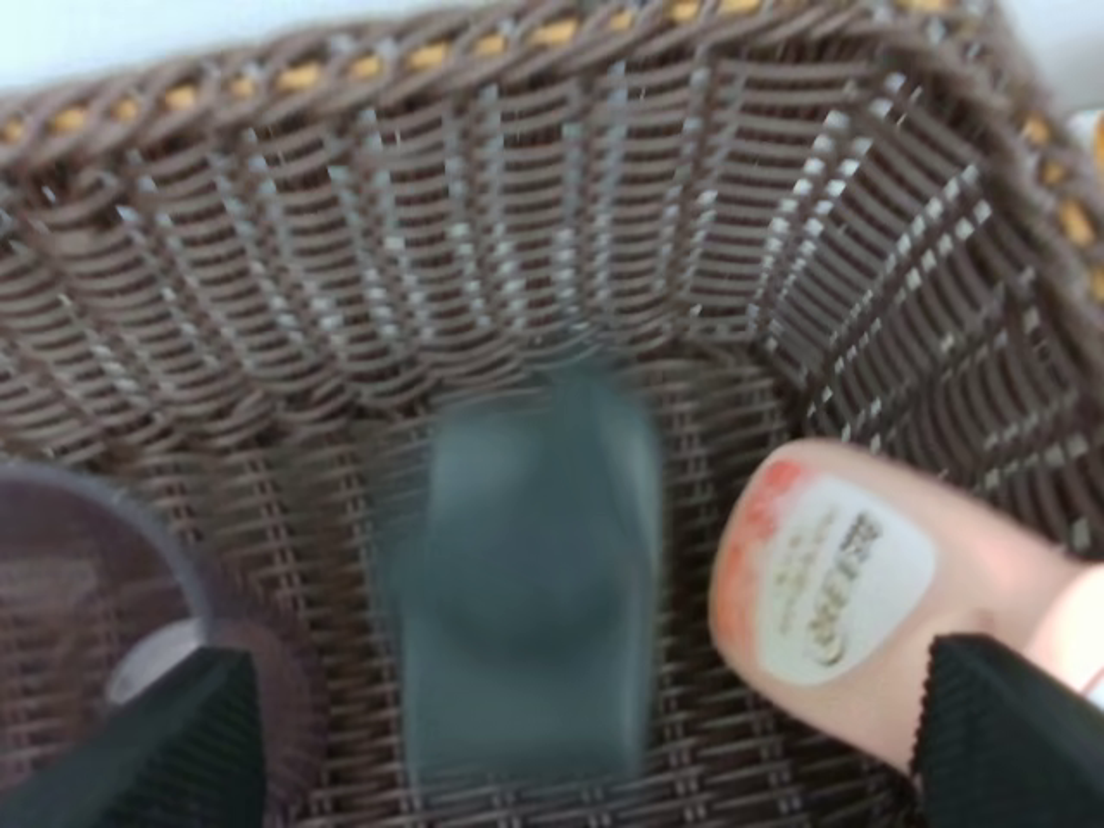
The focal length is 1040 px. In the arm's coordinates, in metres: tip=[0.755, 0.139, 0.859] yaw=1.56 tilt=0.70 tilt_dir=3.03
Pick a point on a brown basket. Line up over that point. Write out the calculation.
Brown basket: pixel (818, 211)
Spot straight below the gripper: (531, 707)
Offset right in the image ~ 0.059 m
Offset up in the image ~ 0.102 m
Image right, in the arm's axes = (cos(yaw), sin(yaw)) = (cos(1.56), sin(1.56)) = (0.011, 1.000)
Image up, in the arm's axes = (-sin(yaw), cos(yaw)) = (-1.000, 0.011)
Move = offset right * image right + offset up * image up = 0.059 * (0.011, 1.000) + 0.102 * (-1.000, 0.011) = (-0.101, 0.060) m
Goal = tip + move = (0.755, 0.139) + (-0.101, 0.060) = (0.654, 0.199) m
Distance to move = sqrt((-0.101)**2 + 0.060**2) = 0.117 m
Lined up already (within 0.02 m)? 0.117 >= 0.02, so no
